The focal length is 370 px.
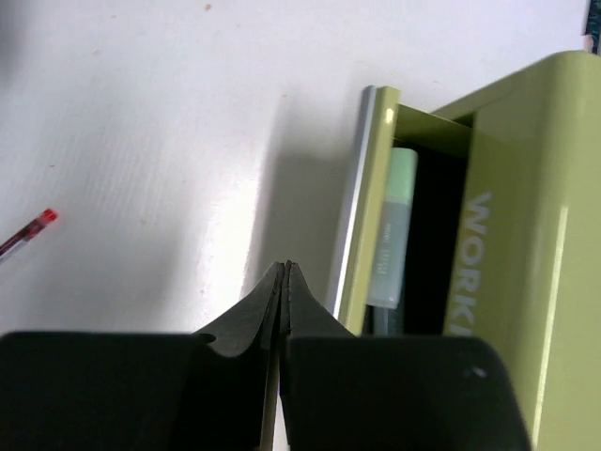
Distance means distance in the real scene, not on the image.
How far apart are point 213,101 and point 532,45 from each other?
1.330ft

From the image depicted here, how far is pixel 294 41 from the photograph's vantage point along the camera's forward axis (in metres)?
0.354

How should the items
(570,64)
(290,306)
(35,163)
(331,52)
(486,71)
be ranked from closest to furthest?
1. (290,306)
2. (570,64)
3. (35,163)
4. (331,52)
5. (486,71)

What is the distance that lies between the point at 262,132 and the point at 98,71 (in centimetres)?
14.3

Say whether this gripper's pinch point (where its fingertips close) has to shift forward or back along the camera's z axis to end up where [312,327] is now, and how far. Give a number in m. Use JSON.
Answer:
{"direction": "back", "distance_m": 0.065}

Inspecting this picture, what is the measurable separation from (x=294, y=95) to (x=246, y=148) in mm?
72

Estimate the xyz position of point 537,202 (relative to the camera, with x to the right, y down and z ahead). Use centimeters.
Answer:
(12.1, -1.5, 18.5)

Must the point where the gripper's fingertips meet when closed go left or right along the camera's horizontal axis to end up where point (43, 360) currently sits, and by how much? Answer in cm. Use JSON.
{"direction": "left", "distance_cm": 1.7}

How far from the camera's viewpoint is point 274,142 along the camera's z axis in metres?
0.346

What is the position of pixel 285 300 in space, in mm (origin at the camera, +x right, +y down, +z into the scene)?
(-4, 20, 105)

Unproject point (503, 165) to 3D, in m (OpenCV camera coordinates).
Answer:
(0.117, -0.037, 0.209)

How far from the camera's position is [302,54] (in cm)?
35.6

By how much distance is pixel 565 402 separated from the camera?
17.8 cm

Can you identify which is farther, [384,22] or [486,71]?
[486,71]

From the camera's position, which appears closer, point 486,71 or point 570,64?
point 570,64

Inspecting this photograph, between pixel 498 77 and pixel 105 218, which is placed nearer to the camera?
pixel 105 218

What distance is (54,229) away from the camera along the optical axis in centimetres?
28.8

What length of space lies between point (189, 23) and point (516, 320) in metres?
0.340

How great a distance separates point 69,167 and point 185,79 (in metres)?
0.121

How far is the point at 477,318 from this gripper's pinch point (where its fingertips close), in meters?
0.124

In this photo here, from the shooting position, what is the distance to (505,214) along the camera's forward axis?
0.201 metres

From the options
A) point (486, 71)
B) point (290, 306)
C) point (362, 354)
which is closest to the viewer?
point (362, 354)

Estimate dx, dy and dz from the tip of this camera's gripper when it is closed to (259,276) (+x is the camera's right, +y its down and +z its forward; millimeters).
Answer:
(-32, 25, 190)

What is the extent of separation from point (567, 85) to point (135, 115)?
30.2 centimetres

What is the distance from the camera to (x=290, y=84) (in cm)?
35.2

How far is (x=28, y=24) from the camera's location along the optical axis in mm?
285

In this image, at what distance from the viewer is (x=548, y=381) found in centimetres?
17.6
